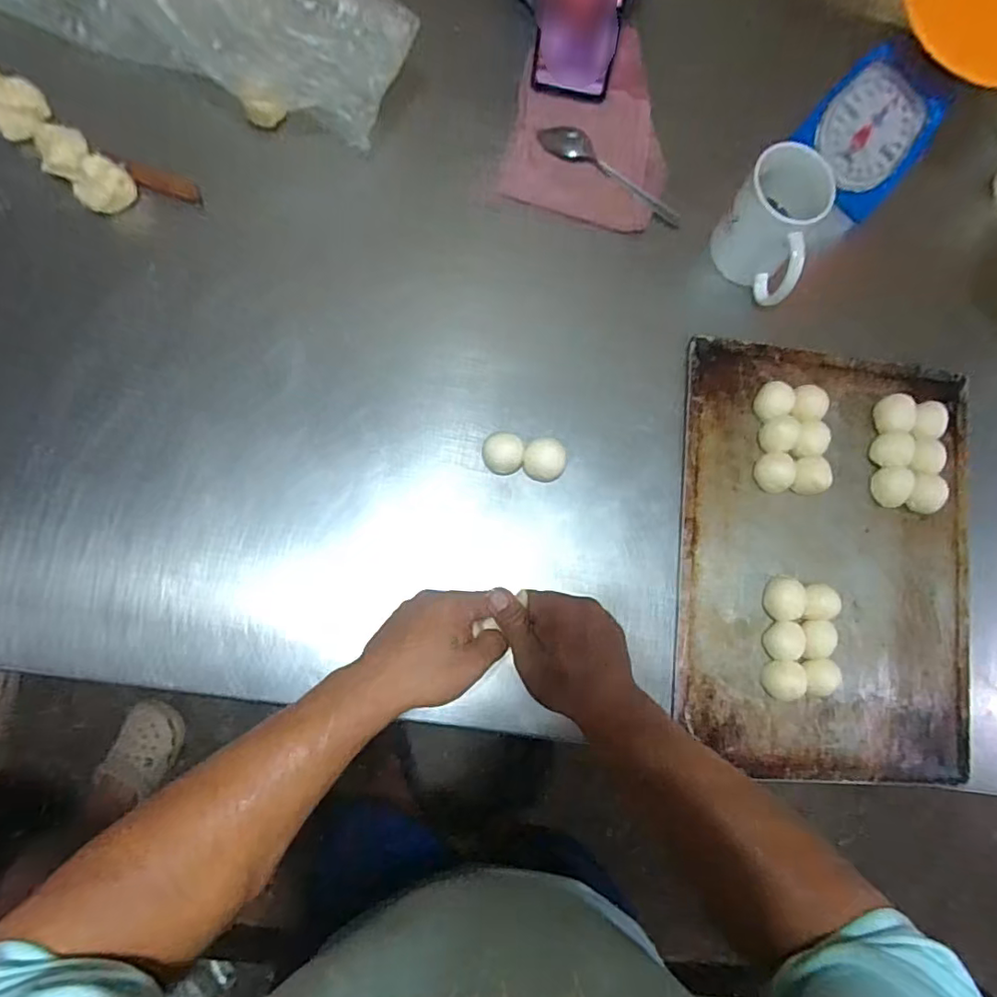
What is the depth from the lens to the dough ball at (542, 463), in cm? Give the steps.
Edges: (522, 460), (567, 460)
Actual size across the view ~ 4.4 cm
Apparent size = 567 - 522 = 45 px
Focal length ~ 570 px
Distance = focal length * actual size / apparent size = 570 * 4.4 / 45 = 55.7 cm
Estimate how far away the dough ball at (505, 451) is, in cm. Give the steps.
Edges: (503, 432), (503, 476)
Actual size across the view ~ 4.3 cm
Apparent size = 476 - 432 = 44 px
Distance = focal length * actual size / apparent size = 570 * 4.3 / 44 = 55.7 cm
